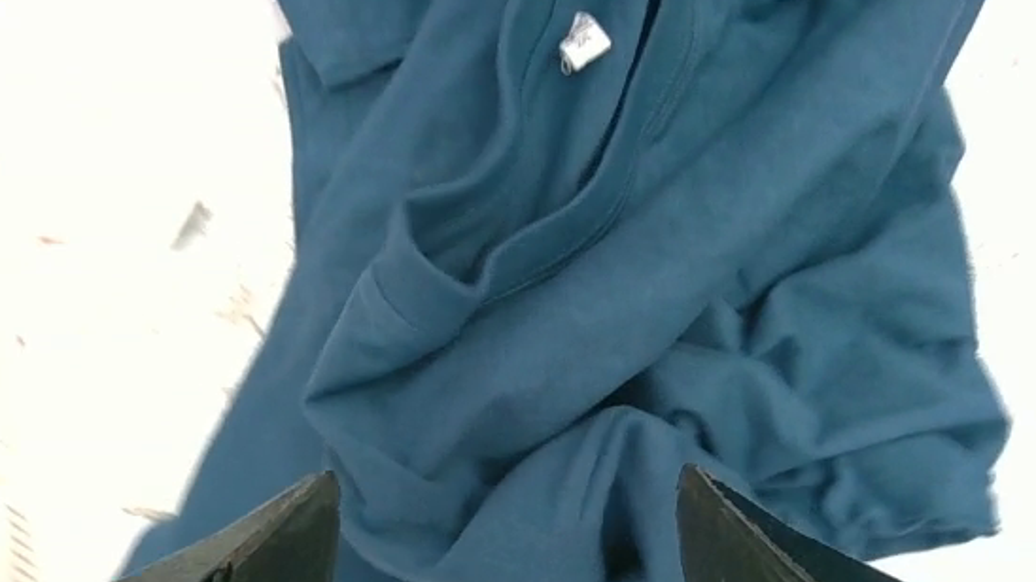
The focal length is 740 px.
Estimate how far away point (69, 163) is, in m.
0.331
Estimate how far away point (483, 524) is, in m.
0.216
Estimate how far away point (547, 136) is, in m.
0.247
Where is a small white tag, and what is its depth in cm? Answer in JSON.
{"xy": [587, 40], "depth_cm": 23.6}
